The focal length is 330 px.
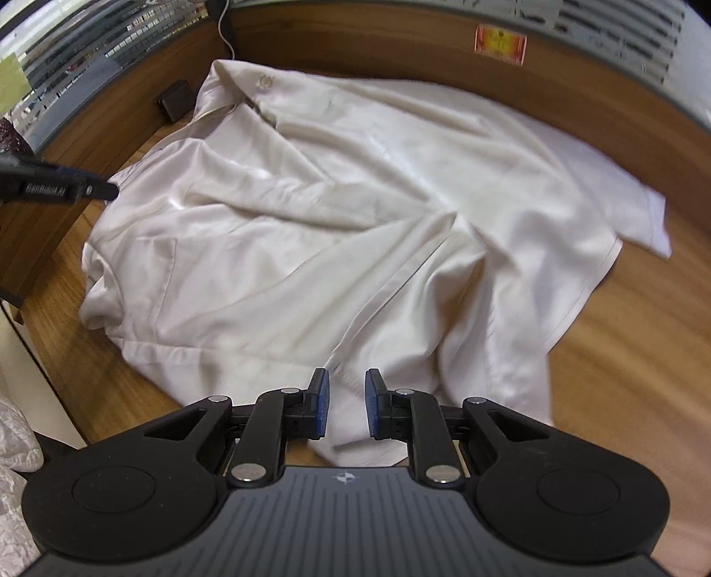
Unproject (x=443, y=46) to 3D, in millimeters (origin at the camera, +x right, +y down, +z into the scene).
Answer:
(123, -305, 309)

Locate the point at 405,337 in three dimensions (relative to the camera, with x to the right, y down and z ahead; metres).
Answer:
(0.040, 0.026, 0.212)

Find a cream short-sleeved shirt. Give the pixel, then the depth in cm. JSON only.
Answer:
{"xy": [337, 208], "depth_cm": 27.9}

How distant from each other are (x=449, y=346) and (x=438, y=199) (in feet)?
0.422

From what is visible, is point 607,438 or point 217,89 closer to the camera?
point 607,438

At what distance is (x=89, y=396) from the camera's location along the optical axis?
9.55 inches

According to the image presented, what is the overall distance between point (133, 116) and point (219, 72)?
0.159m

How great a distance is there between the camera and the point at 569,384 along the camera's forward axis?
193mm

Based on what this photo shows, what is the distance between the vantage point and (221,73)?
0.349 meters

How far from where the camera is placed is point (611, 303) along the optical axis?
21.0 cm

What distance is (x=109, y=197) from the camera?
0.689 feet

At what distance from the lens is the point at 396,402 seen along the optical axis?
3.56 inches

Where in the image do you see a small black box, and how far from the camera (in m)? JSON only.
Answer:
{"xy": [176, 100], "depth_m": 0.407}

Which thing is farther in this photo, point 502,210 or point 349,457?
point 502,210

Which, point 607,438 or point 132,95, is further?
point 132,95

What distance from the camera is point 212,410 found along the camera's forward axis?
0.074 m

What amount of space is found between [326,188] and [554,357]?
235 mm

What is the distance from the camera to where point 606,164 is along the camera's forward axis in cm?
27.3

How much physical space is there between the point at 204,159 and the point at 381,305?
27.9cm
